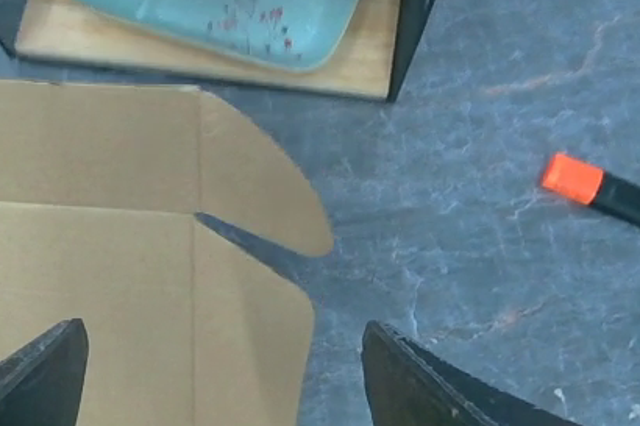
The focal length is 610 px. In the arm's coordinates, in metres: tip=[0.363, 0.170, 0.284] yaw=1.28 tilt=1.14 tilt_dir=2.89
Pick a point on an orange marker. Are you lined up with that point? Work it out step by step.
Orange marker: pixel (622, 200)
Where the gripper would land, going straight down: (258, 390)
Gap right in the image ≈ 0.247 m
Gap up in the image ≈ 0.121 m
Image right, in the arm's axes = (cos(yaw), sin(yaw)) = (cos(1.28), sin(1.28)) = (0.287, 0.958)
Image up, in the arm's axes = (-sin(yaw), cos(yaw)) = (-0.958, 0.287)
Move = gap right × image right + gap up × image up = 0.247 × (0.287, 0.958) + 0.121 × (-0.958, 0.287) = (-0.045, 0.271) m
New position = tip + move = (0.363, 0.170) + (-0.045, 0.271) = (0.318, 0.441) m
Distance to move = √((-0.045)² + 0.271²) = 0.275 m
Lined up (within 0.02 m)? 0.275 ≥ 0.02, so no
